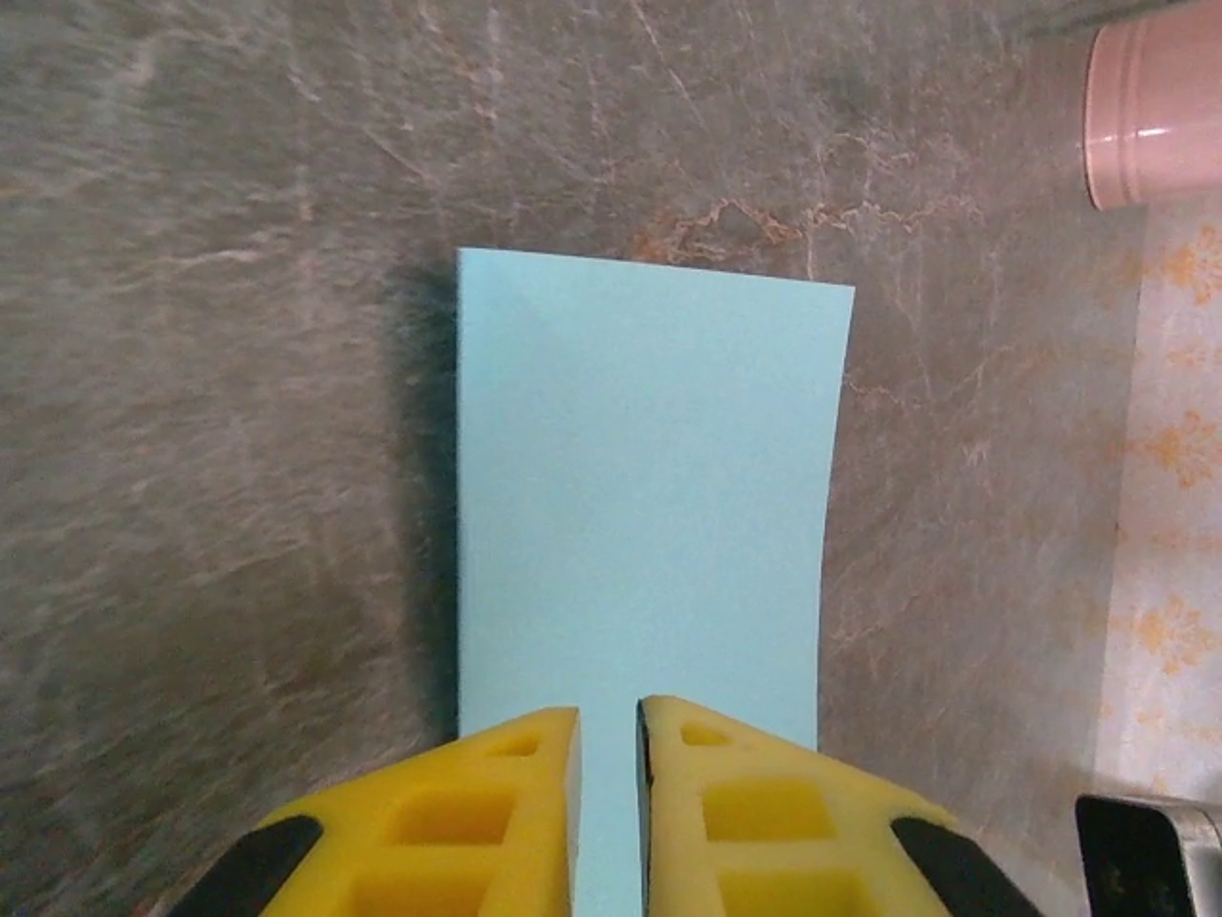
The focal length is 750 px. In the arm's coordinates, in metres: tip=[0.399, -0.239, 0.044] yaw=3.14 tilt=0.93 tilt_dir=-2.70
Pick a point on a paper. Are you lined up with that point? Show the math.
Paper: at (646, 405)
Where the gripper would land if it went straight down: (472, 685)
Error right in the picture ~ 0.034 m
Error up in the picture ~ 0.040 m
Picture right, in the arm's axes = (cos(yaw), sin(yaw)) = (cos(3.14), sin(3.14)) = (-1.000, 0.002)
Picture up, in the arm's axes = (-sin(yaw), cos(yaw)) = (-0.002, -1.000)
Move = error right * picture right + error up * picture up = 0.034 * (-1.000, 0.002) + 0.040 * (-0.002, -1.000) = (-0.034, -0.040) m
Goal = tip + move = (0.399, -0.239) + (-0.034, -0.040) = (0.365, -0.279) m
Length of the move = sqrt((-0.034)**2 + (-0.040)**2) = 0.052 m
Lined up (within 0.02 m)? 0.052 >= 0.02, so no
